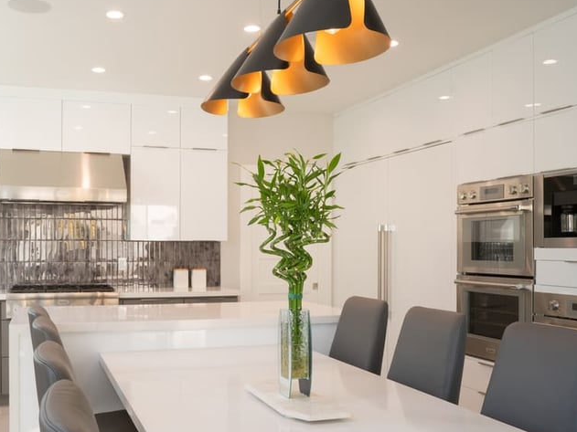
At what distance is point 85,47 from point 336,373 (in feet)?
9.36

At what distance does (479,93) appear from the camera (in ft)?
14.2

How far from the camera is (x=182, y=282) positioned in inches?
218

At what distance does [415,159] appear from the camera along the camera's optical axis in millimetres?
4967

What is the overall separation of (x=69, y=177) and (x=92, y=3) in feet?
6.62

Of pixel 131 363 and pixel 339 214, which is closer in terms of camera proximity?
pixel 131 363

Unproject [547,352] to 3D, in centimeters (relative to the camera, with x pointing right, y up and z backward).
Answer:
(78, -42, -195)

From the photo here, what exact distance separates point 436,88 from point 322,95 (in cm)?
107

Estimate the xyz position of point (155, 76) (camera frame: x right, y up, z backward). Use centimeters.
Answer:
(-105, 111, -481)

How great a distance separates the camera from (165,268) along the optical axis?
5761mm

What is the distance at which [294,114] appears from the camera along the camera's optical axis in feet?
20.3

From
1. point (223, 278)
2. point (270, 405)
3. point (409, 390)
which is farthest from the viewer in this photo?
point (223, 278)

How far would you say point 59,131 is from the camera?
5.10 meters

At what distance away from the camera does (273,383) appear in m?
2.10

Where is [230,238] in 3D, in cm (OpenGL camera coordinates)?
(-57, -22, -599)

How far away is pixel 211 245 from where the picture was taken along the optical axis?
5925 millimetres

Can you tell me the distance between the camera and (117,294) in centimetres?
487

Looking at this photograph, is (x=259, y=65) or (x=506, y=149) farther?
(x=506, y=149)

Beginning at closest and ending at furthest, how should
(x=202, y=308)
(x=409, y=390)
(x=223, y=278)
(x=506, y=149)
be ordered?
1. (x=409, y=390)
2. (x=202, y=308)
3. (x=506, y=149)
4. (x=223, y=278)

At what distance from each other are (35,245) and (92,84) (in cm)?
155

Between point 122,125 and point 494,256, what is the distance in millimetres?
3205

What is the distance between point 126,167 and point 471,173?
289 cm

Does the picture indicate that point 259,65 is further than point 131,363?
No
